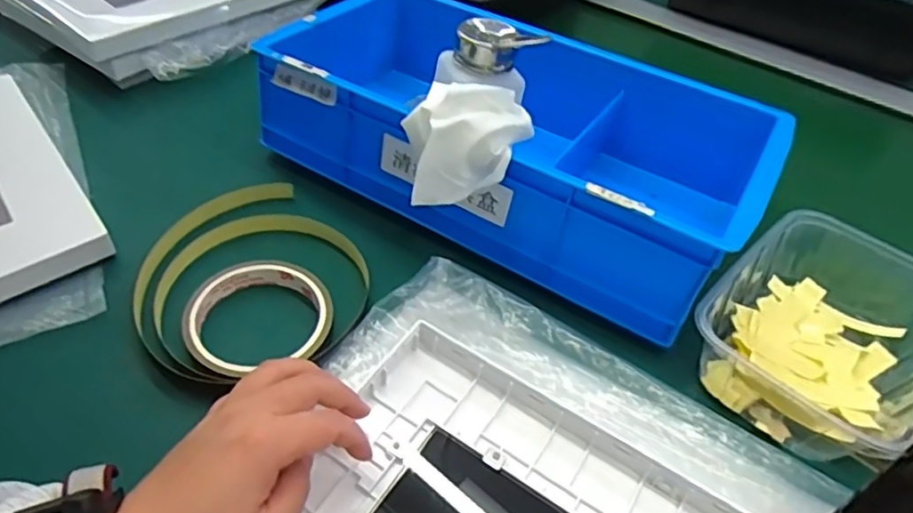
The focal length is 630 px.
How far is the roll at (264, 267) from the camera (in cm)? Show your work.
Endpoints: (133, 284), (371, 284)
True span ≈ 15.7 cm
Apparent span = 371 - 133 = 238 px
Depth = focal length · true span / apparent span = 630 · 15.7 / 238 = 41.6 cm
